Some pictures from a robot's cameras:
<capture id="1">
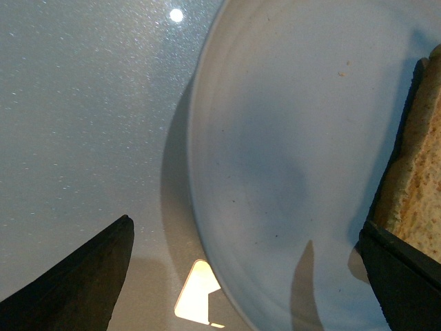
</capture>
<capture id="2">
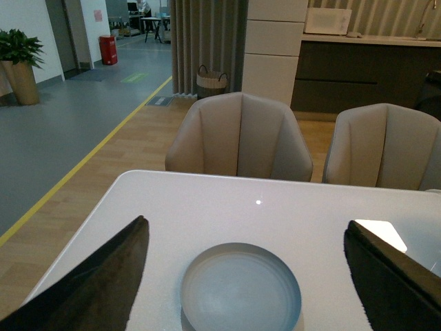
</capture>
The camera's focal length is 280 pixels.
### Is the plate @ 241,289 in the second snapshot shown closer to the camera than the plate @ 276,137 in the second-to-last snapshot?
nope

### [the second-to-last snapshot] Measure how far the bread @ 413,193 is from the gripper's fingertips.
80 mm

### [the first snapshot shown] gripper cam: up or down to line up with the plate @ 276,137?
up

